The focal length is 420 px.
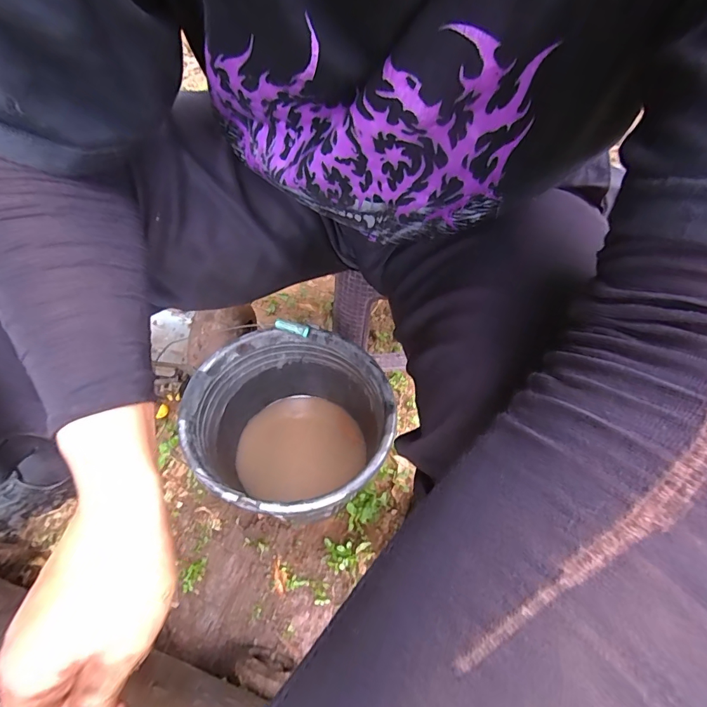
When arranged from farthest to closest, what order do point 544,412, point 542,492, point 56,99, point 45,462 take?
1. point 45,462
2. point 56,99
3. point 544,412
4. point 542,492

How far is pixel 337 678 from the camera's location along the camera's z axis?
0.097 metres

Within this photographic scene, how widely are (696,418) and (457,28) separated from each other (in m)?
0.180

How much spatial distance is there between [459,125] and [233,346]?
1.495ft

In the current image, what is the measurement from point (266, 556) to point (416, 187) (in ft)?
1.879

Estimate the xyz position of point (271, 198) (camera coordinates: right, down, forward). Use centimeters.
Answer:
(-8.3, -15.7, 42.5)

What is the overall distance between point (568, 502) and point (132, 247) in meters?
0.300

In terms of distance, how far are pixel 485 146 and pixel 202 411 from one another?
19.27 inches

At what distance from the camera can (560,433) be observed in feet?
0.384

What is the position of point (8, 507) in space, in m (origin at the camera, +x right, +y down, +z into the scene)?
(-0.500, 0.223, 0.607)

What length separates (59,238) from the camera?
0.811 ft

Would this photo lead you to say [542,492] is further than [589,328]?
No

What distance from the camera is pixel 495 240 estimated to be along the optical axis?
0.298 m

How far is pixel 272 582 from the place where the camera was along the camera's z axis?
610 mm

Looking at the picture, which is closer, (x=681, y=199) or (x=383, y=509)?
(x=681, y=199)

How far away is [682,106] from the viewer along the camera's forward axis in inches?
5.17

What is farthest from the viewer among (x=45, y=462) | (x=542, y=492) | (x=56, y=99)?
(x=45, y=462)

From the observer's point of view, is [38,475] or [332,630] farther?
[38,475]

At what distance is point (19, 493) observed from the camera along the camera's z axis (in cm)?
60.2

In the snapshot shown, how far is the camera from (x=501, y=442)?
133 mm

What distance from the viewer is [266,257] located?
452mm

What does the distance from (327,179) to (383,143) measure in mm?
54

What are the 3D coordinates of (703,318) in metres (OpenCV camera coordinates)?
(0.097, -0.010, 0.116)
